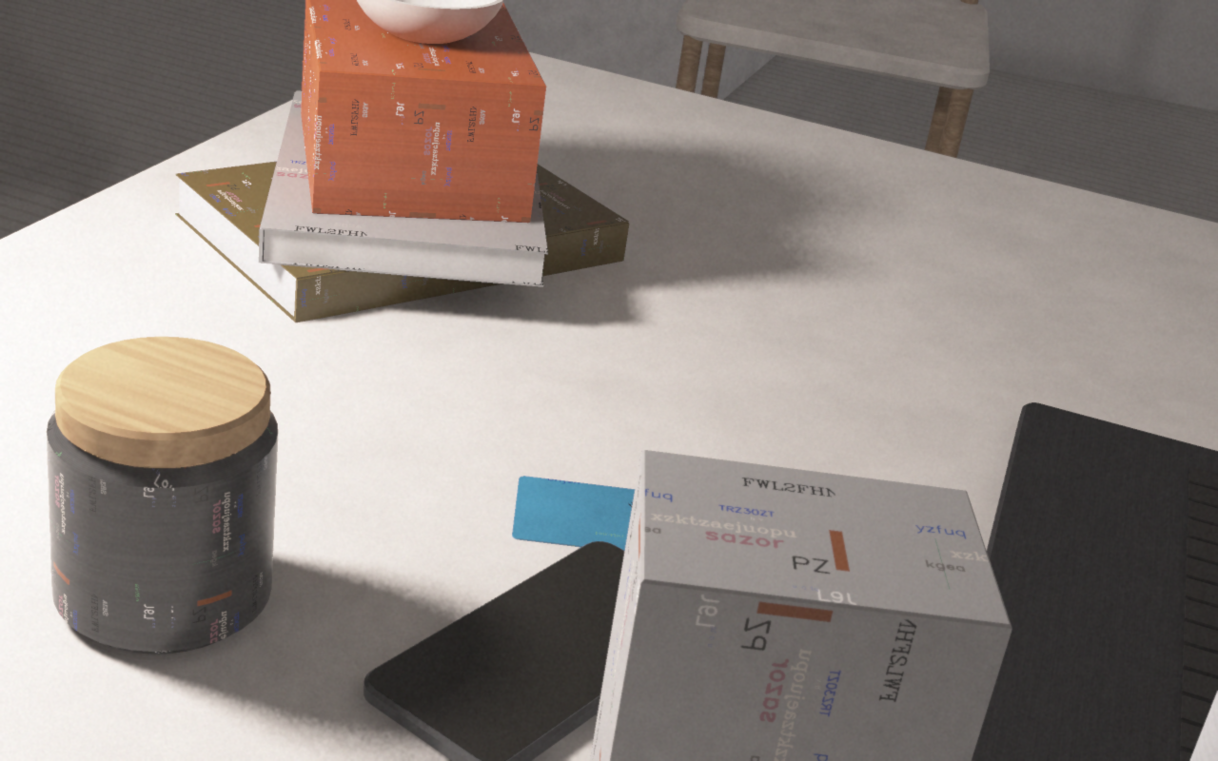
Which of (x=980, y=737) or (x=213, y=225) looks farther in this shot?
(x=213, y=225)

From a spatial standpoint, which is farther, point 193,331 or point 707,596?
point 193,331

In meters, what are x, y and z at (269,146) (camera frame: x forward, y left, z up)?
(1.105, 0.233, 0.160)

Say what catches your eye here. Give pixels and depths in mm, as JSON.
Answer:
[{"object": "jar", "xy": [162, 494], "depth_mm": 583}, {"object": "bowl", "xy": [431, 18], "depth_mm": 893}]

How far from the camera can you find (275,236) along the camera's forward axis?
87.5cm

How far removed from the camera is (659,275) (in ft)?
3.292

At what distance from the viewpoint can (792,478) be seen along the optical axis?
46.2 cm

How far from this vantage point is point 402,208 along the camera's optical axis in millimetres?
904

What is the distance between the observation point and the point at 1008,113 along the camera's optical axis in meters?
3.621

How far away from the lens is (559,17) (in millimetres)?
3272

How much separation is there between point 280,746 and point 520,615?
0.386 feet

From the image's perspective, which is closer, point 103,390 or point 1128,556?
point 103,390

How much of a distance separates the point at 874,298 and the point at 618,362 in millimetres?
209

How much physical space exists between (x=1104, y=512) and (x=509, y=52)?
416 millimetres

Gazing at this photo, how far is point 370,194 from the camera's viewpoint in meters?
0.896

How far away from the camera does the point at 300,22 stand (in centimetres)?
351.3

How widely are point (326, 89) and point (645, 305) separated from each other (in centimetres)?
22.8

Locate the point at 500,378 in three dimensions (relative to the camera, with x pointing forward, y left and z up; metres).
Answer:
(0.858, 0.057, 0.001)
